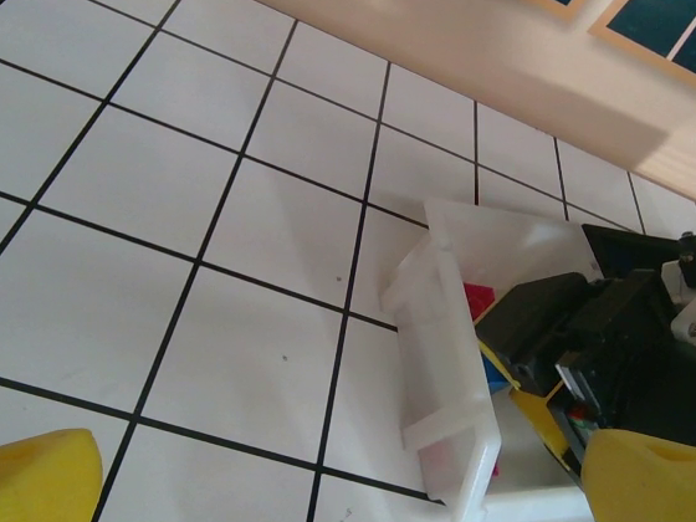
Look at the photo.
[request] Give the depth of point [285, 244] relative to the camera.
1. 154 cm
2. 331 cm
3. 72 cm
4. 33 cm
[reply] 4
[request] When you look at this picture and think about how far things are from the camera, which would you say is nearer, point [618, 440] or point [177, 374]?
1. point [177, 374]
2. point [618, 440]
[reply] 2
[request] the depth at point [327, 87]?
1. 27 cm
2. 44 cm
[reply] 2
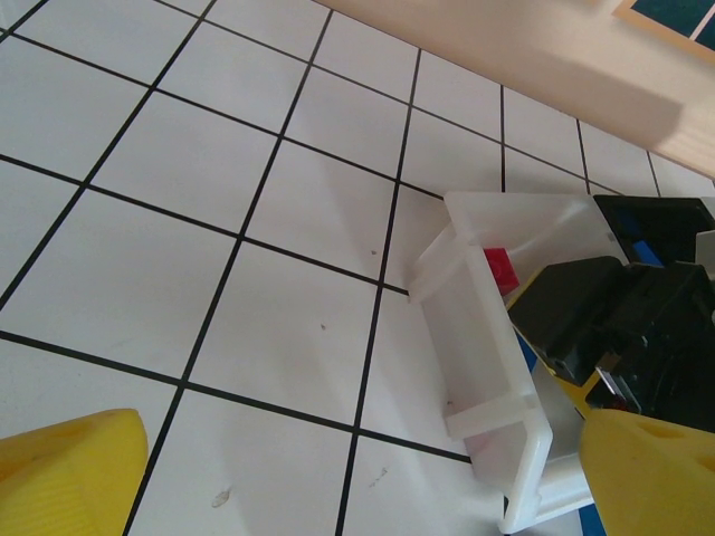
[request] Give the depth of point [419, 54] relative to the camera.
1. 136 cm
2. 79 cm
3. 46 cm
[reply] 3
[request] When you look at this picture and think about how far things are from the camera, which would you say is nearer, point [196, 48] or point [476, 107]?
1. point [196, 48]
2. point [476, 107]
[reply] 1
[request] the depth at point [421, 404]?
1. 27 cm
2. 51 cm
[reply] 1
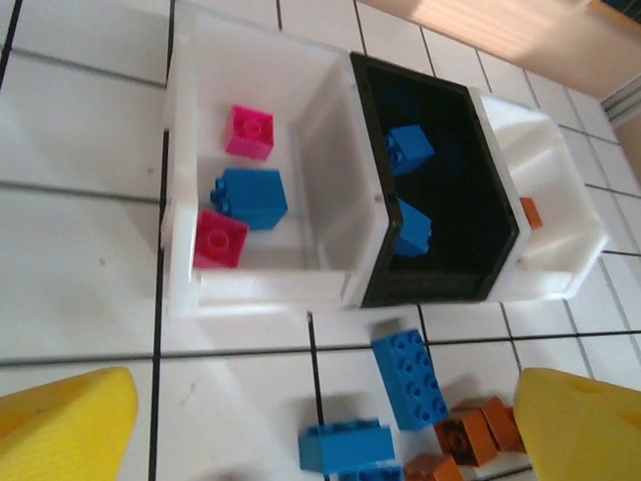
[request] Give the depth of point [390, 242] relative to the camera.
1. 185 cm
2. 48 cm
3. 24 cm
4. 94 cm
[reply] 3
[request] When you look at this picture and think about how far things are from the camera, which would you say is nearer, point [520, 126] or point [223, 210]?
1. point [520, 126]
2. point [223, 210]
[reply] 2
[request] the depth at point [198, 261]?
1. 16 cm
2. 23 cm
[reply] 2
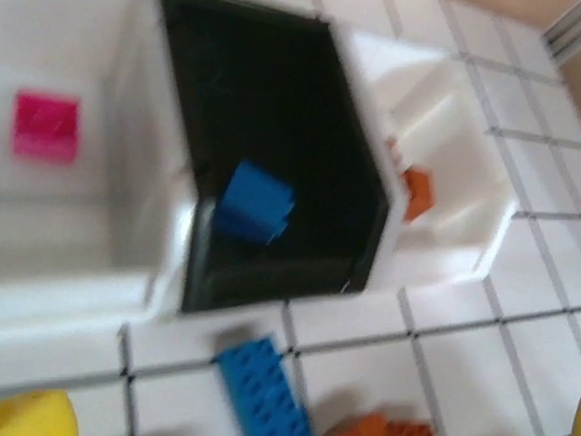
[request] Give the depth of point [169, 10] relative to the camera.
1. 8 cm
2. 28 cm
3. 15 cm
4. 51 cm
[reply] 2
[request] When you look at this picture and think about how far things are from the camera, which would you say is nearer, point [492, 228] or point [224, 212]?
1. point [492, 228]
2. point [224, 212]
[reply] 2
[request] the depth at point [341, 308]?
1. 101 cm
2. 173 cm
3. 34 cm
4. 59 cm
[reply] 3
